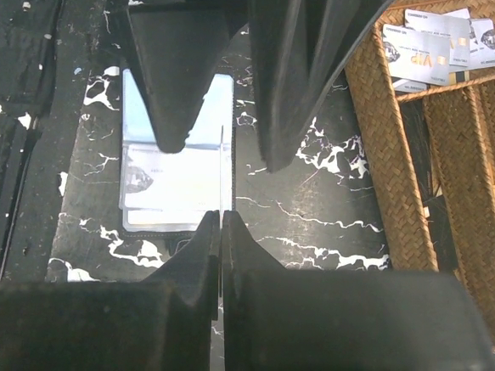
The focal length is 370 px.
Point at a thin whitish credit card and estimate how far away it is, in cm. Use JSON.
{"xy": [415, 50], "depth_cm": 38.8}
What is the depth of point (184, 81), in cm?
20.3
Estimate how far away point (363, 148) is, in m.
0.373
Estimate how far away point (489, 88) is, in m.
0.407
